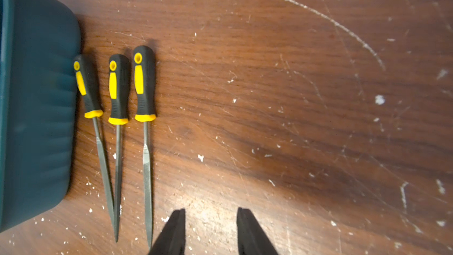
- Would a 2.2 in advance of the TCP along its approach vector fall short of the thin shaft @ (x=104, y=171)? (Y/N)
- Y
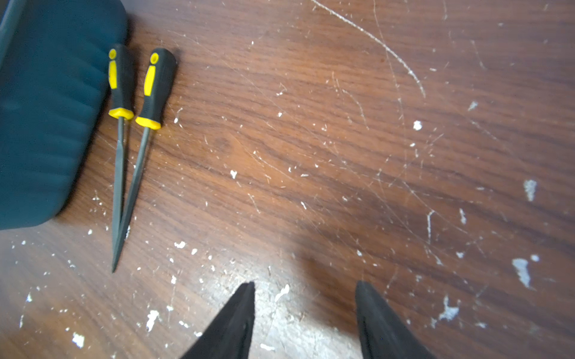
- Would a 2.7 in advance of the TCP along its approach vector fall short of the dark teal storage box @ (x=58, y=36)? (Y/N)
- Y
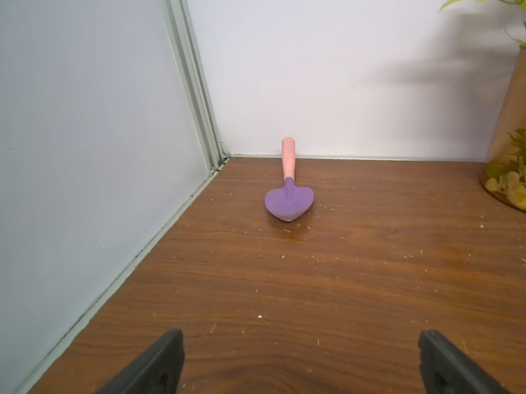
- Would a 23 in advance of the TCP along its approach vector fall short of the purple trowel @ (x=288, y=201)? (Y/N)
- N
